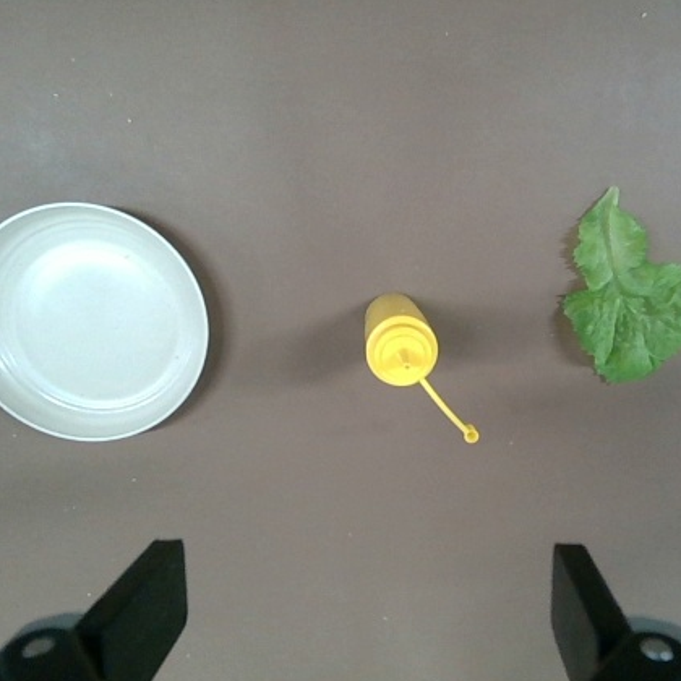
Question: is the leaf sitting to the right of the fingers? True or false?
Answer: True.

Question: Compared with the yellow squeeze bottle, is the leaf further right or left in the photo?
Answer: right

